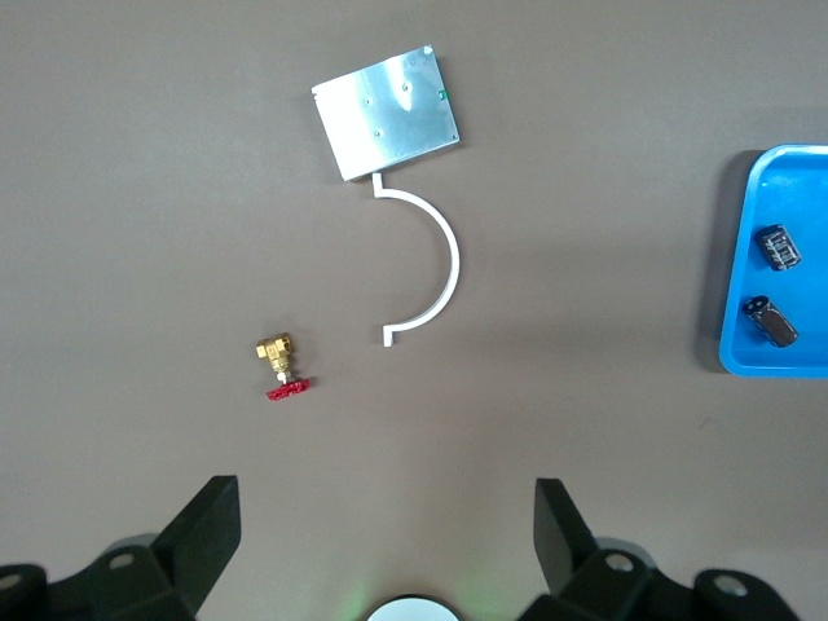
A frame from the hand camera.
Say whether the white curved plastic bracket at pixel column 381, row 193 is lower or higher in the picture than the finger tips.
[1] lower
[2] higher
2

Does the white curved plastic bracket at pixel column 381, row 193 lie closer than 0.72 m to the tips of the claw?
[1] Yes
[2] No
1

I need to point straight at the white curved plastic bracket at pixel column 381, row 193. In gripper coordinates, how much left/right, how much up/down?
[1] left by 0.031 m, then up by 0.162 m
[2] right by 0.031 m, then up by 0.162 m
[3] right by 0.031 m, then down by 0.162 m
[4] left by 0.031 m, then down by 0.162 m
1

